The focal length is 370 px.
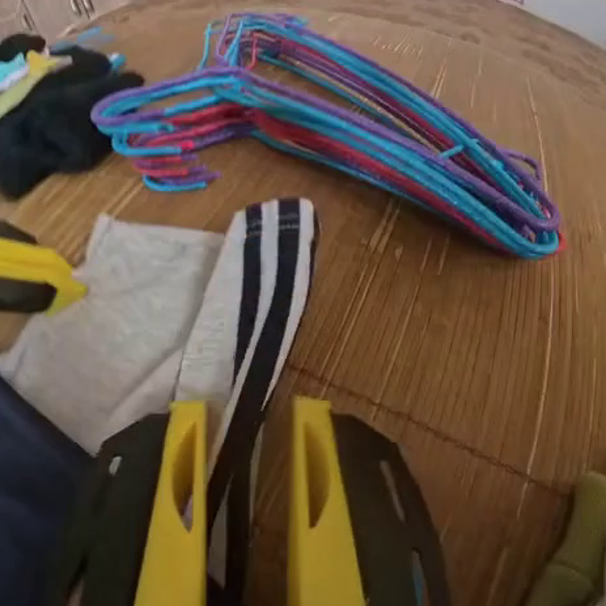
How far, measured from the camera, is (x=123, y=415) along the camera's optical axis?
0.666 ft

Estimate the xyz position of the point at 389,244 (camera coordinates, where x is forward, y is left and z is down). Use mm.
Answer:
(301, -69, -49)

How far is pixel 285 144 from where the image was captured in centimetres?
35.8

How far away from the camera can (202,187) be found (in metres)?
0.331

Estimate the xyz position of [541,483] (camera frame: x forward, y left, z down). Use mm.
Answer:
(199, -163, 104)

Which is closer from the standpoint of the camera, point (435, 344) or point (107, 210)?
point (435, 344)

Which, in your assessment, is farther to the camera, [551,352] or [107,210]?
[107,210]

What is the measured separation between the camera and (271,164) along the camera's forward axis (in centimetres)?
35.6

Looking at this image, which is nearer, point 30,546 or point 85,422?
point 30,546

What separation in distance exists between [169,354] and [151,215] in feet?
0.491

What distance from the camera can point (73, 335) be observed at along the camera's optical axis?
23.4cm

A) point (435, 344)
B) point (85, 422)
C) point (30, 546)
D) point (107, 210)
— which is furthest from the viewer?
point (107, 210)

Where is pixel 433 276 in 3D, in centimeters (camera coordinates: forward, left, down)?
(28.5, -10.1, -2.3)

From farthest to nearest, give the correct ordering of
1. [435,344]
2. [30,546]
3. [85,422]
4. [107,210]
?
1. [107,210]
2. [435,344]
3. [85,422]
4. [30,546]

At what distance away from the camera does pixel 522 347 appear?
255mm

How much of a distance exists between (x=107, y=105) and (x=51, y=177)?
160 millimetres

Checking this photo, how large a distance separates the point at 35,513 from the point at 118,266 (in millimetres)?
192

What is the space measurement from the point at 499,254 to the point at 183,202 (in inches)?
10.88

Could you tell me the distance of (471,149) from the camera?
27.4 cm

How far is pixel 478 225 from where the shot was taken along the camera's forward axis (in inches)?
10.14

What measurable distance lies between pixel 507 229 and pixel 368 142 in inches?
4.35

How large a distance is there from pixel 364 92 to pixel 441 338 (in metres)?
0.305

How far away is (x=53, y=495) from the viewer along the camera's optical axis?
0.161 meters
